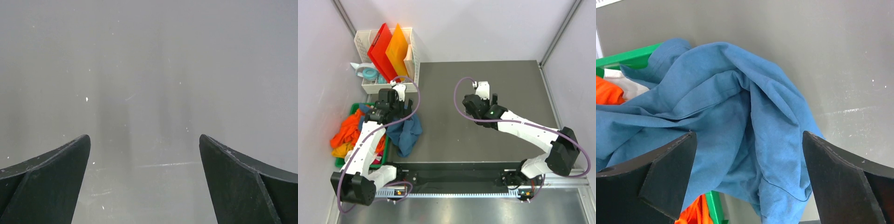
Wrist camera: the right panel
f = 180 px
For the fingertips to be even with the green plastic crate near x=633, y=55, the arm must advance 14.6 cm.
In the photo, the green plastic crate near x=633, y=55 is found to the left of the gripper.
